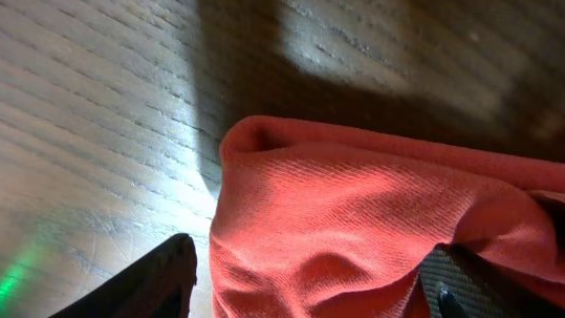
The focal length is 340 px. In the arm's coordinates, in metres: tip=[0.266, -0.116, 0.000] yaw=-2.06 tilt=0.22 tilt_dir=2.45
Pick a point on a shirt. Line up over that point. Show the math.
Shirt: at (389, 214)
Going straight down, the gripper lands at: (303, 250)
Gap right in the picture ~ 0.020 m
Gap up in the picture ~ 0.021 m
Picture right, in the arm's axes = (cos(yaw), sin(yaw)) = (cos(-2.06), sin(-2.06)) = (-0.470, -0.883)
Picture up, in the arm's axes = (-sin(yaw), cos(yaw)) = (0.883, -0.470)
Move = gap right * picture right + gap up * picture up = 0.020 * (-0.470, -0.883) + 0.021 * (0.883, -0.470) = (0.009, -0.028) m
Goal = tip + move = (0.266, -0.116) + (0.009, -0.028) = (0.275, -0.144) m
Distance to move = sqrt(0.009**2 + (-0.028)**2) = 0.029 m
Lined up already (within 0.02 m)? 0.029 >= 0.02, so no
